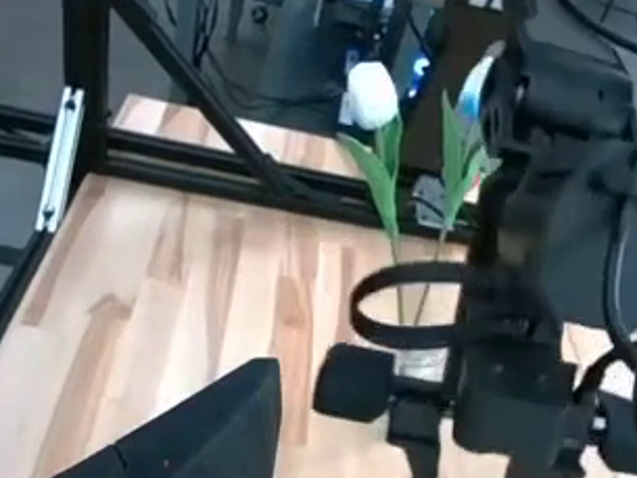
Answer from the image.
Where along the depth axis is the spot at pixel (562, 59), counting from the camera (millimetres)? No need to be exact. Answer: 329 millimetres
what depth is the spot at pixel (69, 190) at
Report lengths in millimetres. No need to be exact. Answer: 782 millimetres
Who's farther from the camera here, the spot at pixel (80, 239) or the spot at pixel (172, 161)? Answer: the spot at pixel (172, 161)
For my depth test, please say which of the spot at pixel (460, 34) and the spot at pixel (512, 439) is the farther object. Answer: the spot at pixel (460, 34)
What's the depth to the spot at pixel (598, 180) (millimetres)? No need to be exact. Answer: 256 millimetres
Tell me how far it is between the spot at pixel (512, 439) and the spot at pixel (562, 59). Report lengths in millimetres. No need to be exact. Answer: 186 millimetres
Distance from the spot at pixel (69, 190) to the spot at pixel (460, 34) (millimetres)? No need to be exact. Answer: 455 millimetres
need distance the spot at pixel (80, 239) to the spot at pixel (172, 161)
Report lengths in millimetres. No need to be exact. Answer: 167 millimetres
